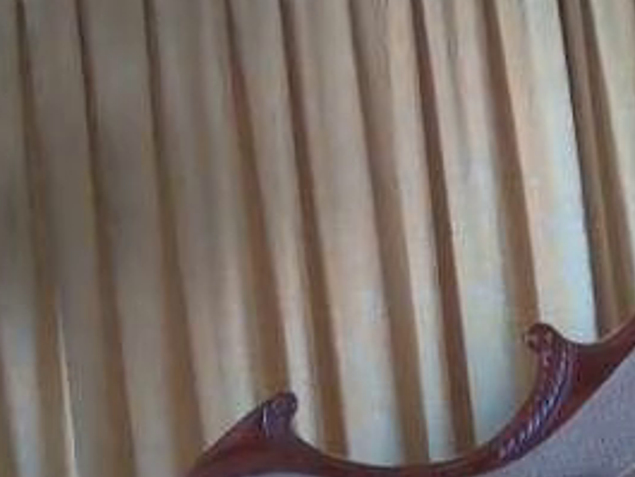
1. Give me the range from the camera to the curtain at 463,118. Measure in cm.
252.4 cm.
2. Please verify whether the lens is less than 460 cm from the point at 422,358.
Yes.
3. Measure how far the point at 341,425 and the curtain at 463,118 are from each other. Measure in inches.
34.7 in.
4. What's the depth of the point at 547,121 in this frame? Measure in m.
2.490 m.
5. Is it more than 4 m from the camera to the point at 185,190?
No.
